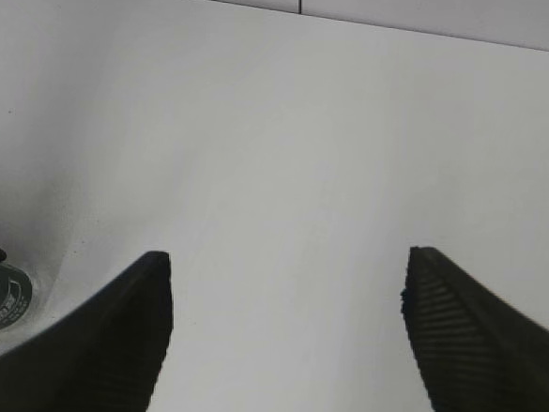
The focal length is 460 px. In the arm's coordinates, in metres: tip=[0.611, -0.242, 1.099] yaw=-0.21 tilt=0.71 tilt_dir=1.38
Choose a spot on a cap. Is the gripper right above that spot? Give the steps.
Cap: pixel (4, 297)
Spot straight below the gripper: (290, 313)
Gap right in the image ≈ -0.231 m
Gap up in the image ≈ 0.014 m
Image right, in the arm's axes = (cos(yaw), sin(yaw)) = (cos(-0.21), sin(-0.21)) = (0.978, -0.208)
Image up, in the arm's axes = (-sin(yaw), cos(yaw)) = (0.208, 0.978)
Move = gap right * image right + gap up * image up = -0.231 * (0.978, -0.208) + 0.014 * (0.208, 0.978) = (-0.223, 0.062) m
New position = tip + move = (0.611, -0.242) + (-0.223, 0.062) = (0.388, -0.180) m
Length of the move = sqrt((-0.223)^2 + 0.062^2) = 0.231 m
Lined up (within 0.02 m)? 0.231 >= 0.02, so no
